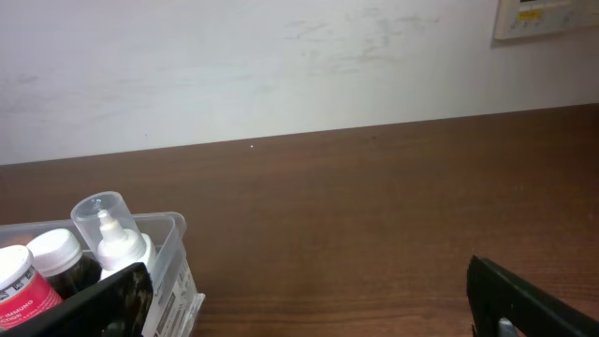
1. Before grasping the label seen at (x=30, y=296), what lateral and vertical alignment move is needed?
16.4 cm to the left, 7.8 cm down
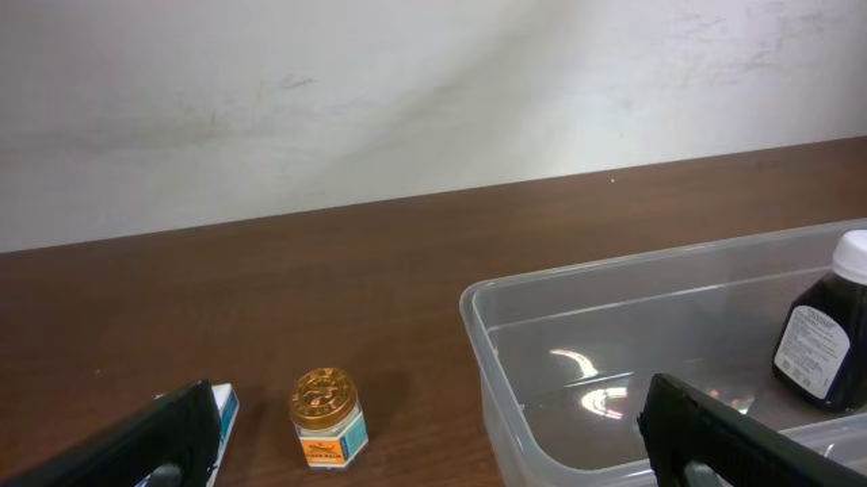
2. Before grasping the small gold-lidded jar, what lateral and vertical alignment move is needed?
6.0 cm to the left, 12.1 cm down
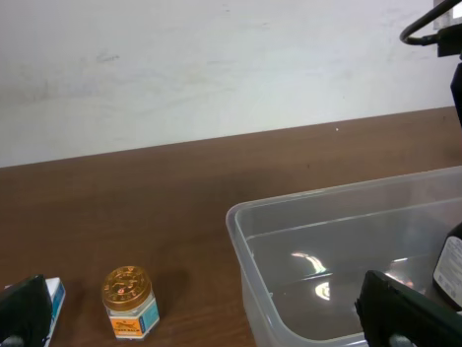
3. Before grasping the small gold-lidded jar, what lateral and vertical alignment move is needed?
6.0 cm to the left, 12.1 cm down
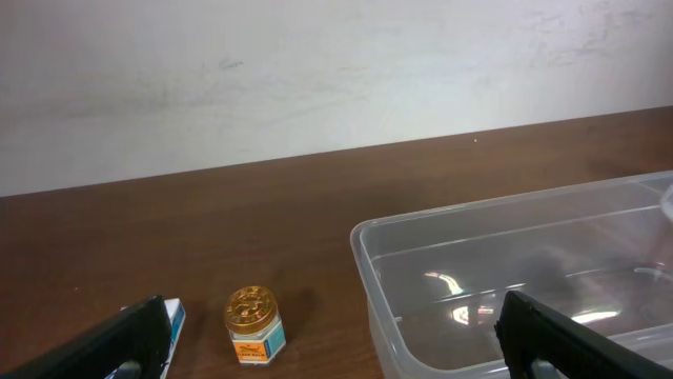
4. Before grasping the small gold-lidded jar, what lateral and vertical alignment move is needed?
6.0 cm to the left, 12.1 cm down
